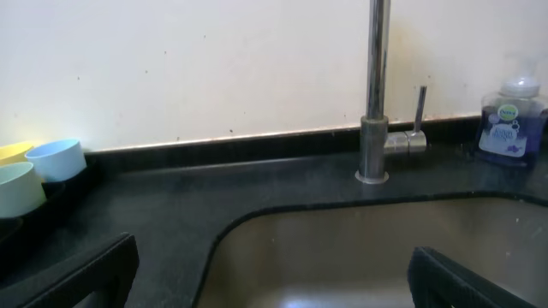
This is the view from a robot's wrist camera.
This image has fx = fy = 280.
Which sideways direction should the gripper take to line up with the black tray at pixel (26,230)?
Left
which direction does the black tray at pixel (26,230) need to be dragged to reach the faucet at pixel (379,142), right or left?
Right
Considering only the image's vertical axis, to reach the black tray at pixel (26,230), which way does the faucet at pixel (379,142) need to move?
Down
